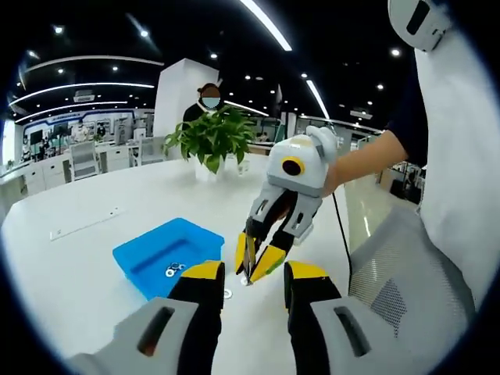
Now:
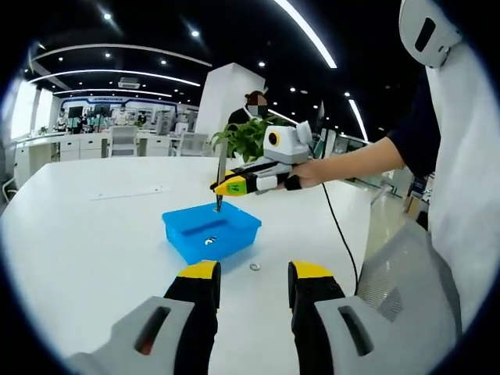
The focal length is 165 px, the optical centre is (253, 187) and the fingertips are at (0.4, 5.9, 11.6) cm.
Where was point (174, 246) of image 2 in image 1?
[133, 283]
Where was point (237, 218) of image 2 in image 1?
[198, 236]
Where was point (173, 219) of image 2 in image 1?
[125, 254]
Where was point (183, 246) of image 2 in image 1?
[141, 283]
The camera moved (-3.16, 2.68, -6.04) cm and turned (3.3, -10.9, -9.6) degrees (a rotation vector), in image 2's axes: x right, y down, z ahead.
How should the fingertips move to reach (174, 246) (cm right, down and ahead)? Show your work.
In image 1: (133, 283)
Lens distortion: too large to triangulate
Depth: about 26.2 cm
Right of the camera: about -14.3 cm
Down from the camera: about 10.6 cm
Offset = (right, down, depth) - fingertips = (-14.3, 10.6, 26.2) - (0.4, 5.9, 11.6) = (-14.7, 4.7, 14.6) cm
Between the fingers? no
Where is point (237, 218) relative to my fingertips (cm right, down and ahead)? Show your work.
In image 1: (198, 236)
Lens distortion: too large to triangulate
Depth: about 37.2 cm
Right of the camera = (x - centre x) * depth / focal length = (237 - 253) * 37.2 / 165 = -3.6 cm
Down from the camera = (y - centre y) * depth / focal length = (218 - 187) * 37.2 / 165 = 7.0 cm
Offset = (right, down, depth) - fingertips = (-3.6, 7.0, 37.2) - (0.4, 5.9, 11.6) = (-4.0, 1.1, 25.6) cm
Between the fingers? no
